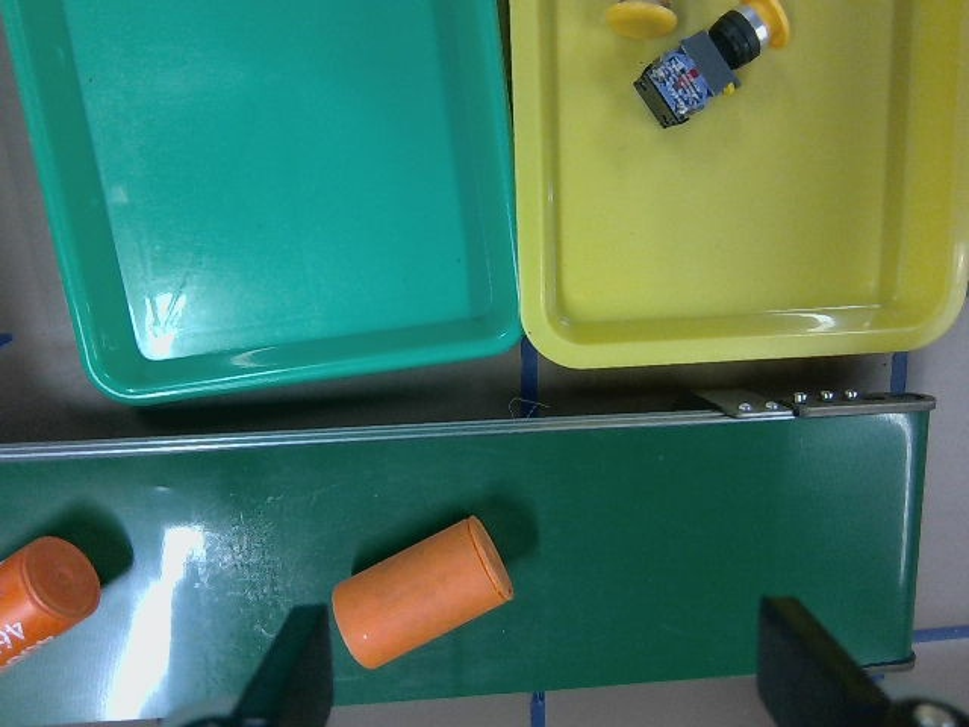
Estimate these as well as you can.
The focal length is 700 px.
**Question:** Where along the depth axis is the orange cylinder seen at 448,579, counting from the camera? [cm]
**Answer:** 34.8 centimeters

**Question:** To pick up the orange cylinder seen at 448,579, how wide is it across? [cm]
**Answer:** 4.7 centimeters

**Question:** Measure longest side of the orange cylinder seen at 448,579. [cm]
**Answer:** 8.9 centimeters

